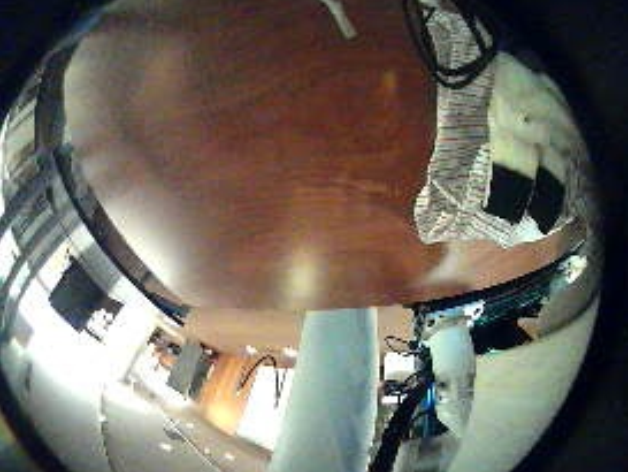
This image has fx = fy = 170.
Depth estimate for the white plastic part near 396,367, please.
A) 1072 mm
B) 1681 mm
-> B) 1681 mm
